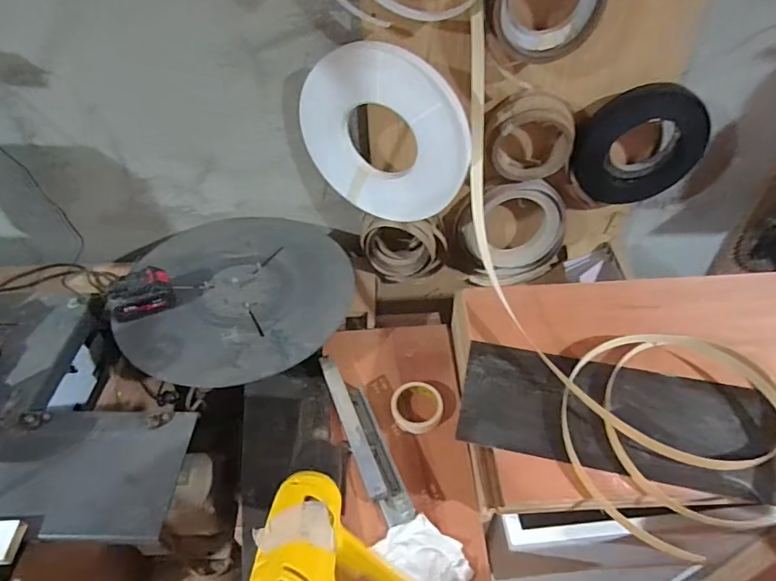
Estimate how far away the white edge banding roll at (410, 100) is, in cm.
95.0
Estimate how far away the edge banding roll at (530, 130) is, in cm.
99.5
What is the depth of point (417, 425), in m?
0.914
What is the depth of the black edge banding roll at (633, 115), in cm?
104.5
